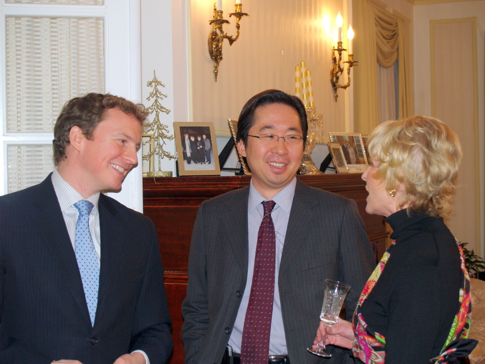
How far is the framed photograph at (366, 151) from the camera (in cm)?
463.3
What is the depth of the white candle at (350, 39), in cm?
518.4
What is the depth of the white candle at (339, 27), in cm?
499.2
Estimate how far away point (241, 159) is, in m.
3.17
